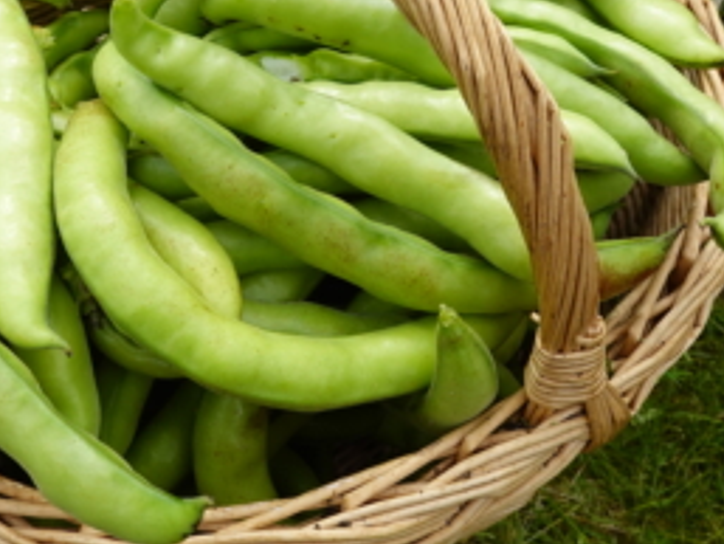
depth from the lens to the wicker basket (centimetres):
57
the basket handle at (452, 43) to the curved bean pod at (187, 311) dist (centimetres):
15
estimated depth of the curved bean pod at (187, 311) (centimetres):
57
